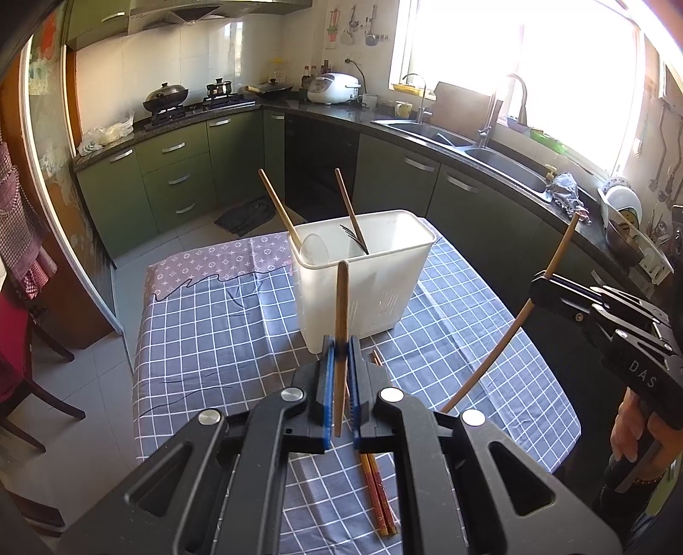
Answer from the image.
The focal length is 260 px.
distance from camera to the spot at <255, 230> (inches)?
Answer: 66.1
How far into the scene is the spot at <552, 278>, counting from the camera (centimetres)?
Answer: 12.8
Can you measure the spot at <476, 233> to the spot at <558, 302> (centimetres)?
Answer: 81.0
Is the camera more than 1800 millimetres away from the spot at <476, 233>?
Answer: No
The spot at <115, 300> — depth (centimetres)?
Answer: 109.8
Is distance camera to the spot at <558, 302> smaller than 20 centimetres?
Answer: Yes
